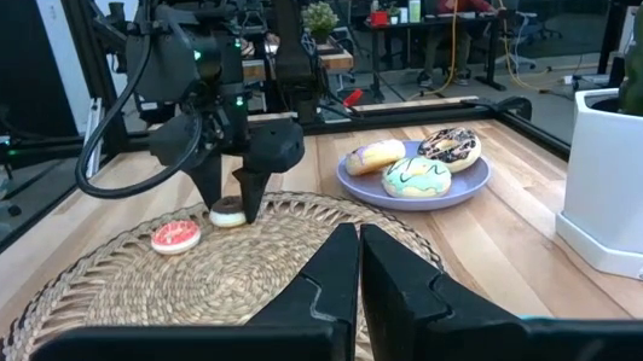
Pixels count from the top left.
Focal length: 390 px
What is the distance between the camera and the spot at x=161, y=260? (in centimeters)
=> ~40.0 cm
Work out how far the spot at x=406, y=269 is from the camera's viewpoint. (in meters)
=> ~0.077 m
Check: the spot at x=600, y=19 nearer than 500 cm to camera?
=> Yes
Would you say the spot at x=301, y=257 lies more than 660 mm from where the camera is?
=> No
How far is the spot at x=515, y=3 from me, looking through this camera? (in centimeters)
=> ~374.8 cm
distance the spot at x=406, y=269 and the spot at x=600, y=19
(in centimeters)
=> ~490.8 cm
